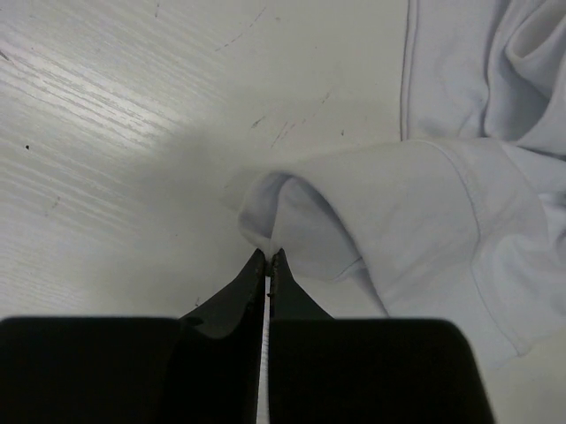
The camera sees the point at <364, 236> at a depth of 18.9 centimeters.
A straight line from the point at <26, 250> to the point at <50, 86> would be 7.5 centimeters long.
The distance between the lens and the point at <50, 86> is 15.2 centimeters.
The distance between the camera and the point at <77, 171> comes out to 16.0 centimeters.
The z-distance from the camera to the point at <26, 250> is 15.8 centimeters.
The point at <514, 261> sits 24.7 centimeters from the camera.
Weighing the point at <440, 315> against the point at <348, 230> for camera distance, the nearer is the point at <348, 230>.
